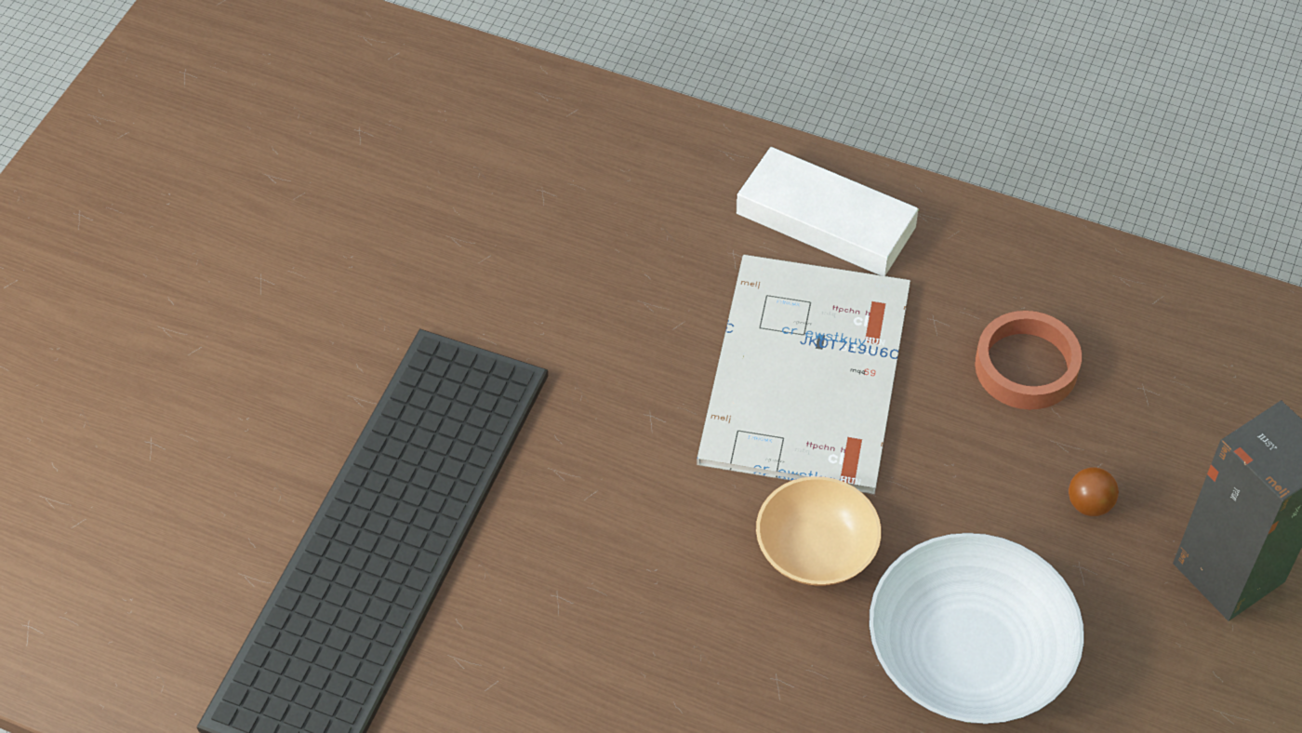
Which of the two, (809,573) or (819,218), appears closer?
(809,573)

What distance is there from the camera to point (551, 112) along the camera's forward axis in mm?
2140

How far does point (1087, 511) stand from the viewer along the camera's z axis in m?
1.84

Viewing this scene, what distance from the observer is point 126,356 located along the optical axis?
1.97 metres

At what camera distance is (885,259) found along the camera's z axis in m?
1.99

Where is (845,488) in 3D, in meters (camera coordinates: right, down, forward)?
(0.170, 0.107, 1.847)

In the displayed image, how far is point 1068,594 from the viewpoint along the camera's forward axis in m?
1.77

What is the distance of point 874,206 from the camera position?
6.648ft

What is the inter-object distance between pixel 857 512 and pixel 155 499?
62.2 cm

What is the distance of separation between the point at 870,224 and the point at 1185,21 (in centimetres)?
141.2

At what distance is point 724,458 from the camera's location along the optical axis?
188.7 cm

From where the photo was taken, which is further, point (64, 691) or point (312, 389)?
point (312, 389)

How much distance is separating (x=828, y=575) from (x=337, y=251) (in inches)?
22.92

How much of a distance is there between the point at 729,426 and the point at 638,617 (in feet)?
0.67

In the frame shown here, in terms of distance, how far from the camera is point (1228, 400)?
1.93 meters

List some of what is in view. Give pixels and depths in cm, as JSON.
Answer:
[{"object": "box", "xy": [827, 211], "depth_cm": 202.3}, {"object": "bowl", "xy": [976, 628], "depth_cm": 179.5}]

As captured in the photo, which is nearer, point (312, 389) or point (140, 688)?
point (140, 688)

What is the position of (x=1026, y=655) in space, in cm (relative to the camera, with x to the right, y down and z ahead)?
(31.6, 24.3, 177.9)
